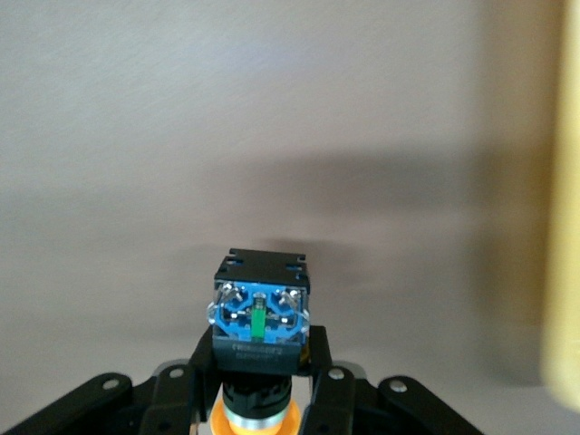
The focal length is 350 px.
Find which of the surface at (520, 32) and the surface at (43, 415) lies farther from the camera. the surface at (520, 32)
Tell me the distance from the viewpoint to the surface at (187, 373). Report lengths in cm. 11.5cm
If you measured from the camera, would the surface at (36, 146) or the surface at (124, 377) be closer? the surface at (124, 377)
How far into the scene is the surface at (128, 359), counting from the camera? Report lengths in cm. 20.4cm
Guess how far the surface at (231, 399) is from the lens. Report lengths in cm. 13.4cm
